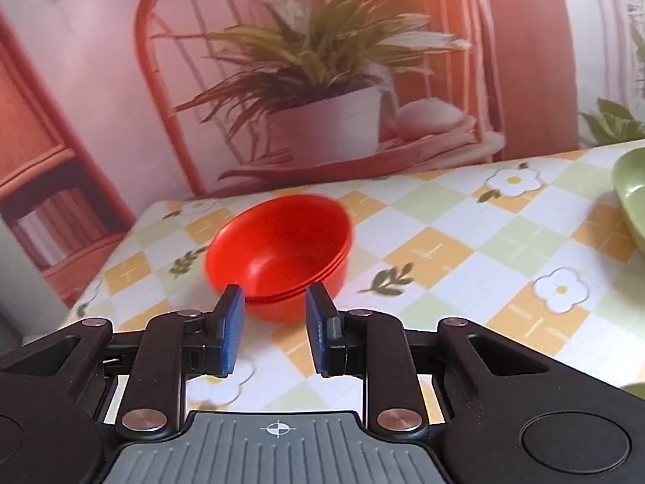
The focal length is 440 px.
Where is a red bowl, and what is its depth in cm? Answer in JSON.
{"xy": [281, 245], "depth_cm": 38.0}
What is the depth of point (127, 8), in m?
0.45
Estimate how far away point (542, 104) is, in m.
0.47
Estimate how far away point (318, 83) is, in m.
0.51
